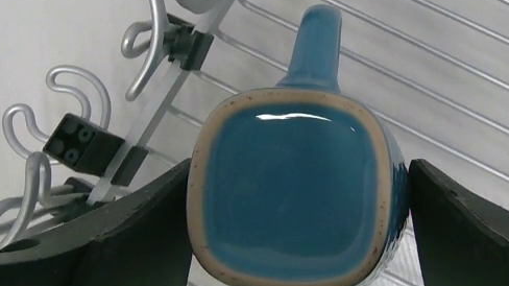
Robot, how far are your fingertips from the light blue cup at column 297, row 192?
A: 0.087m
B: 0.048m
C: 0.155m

B

